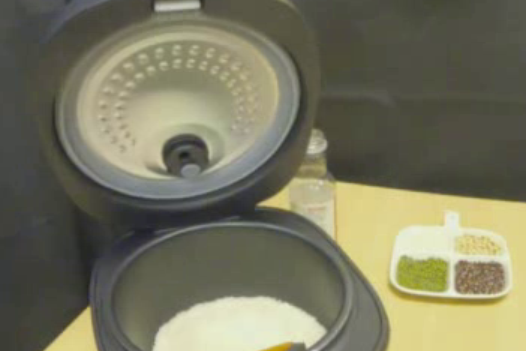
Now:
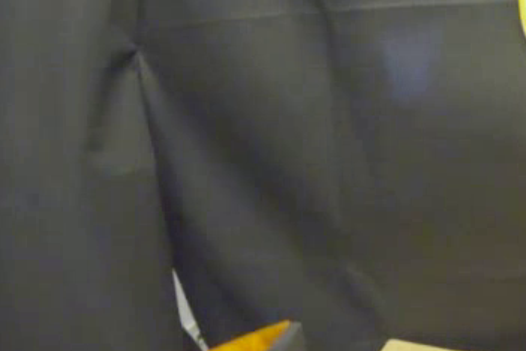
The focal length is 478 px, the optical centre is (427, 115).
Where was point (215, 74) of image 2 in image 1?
out of view
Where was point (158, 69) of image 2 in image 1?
out of view
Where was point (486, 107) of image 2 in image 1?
out of view
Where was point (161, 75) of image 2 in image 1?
out of view
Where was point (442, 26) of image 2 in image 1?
out of view
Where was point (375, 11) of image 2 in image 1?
out of view
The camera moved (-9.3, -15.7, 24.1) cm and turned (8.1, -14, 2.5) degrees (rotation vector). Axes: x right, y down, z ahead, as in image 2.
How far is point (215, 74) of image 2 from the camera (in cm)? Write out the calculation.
Same point in image 1: out of view, so can't triangulate
Estimated depth ≈ 62.4 cm
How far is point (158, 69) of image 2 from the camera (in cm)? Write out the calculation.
Same point in image 1: out of view, so can't triangulate
Estimated depth ≈ 64.4 cm
